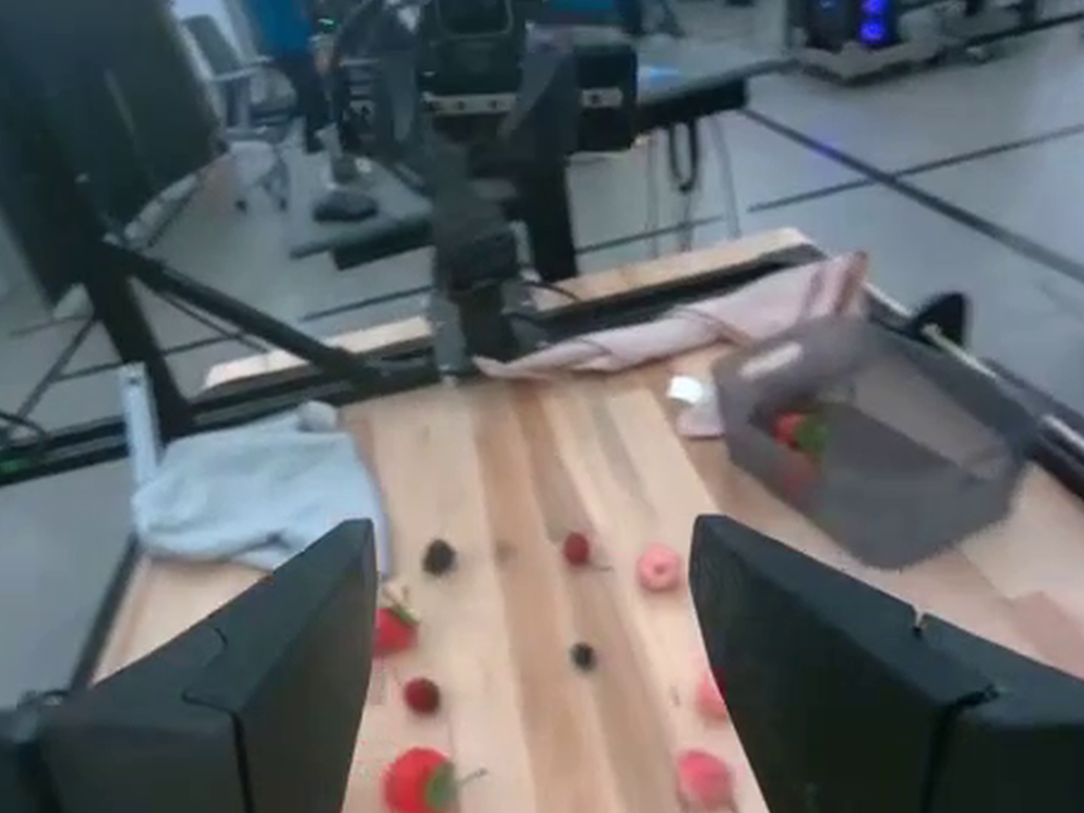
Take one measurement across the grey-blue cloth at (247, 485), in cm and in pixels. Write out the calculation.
Real size ≈ 22.3 cm
Endpoints: (147, 483), (375, 488)
Size in the image = √((375 − 147)² + (488 − 483)²) = 228 px
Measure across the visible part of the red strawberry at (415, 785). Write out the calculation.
Real size ≈ 4.0 cm
Endpoints: (384, 785), (456, 785)
Size in the image = 456 − 384 = 72 px
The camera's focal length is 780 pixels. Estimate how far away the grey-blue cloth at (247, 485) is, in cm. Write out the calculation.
Distance from the camera = focal length × real size / size in the image = 780 × 22.3 / 228 = 76.3 cm
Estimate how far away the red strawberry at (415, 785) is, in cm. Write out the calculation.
Distance from the camera = focal length × real size / size in the image = 780 × 4.0 / 72 = 43.3 cm
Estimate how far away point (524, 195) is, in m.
1.178
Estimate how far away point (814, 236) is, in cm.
286.8
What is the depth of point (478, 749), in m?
0.472
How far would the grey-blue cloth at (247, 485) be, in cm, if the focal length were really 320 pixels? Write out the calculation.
Distance from the camera = focal length × real size / size in the image = 320 × 22.3 / 228 = 31.3 cm
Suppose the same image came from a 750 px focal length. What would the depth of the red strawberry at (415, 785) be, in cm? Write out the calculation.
Distance from the camera = focal length × real size / size in the image = 750 × 4.0 / 72 = 41.7 cm
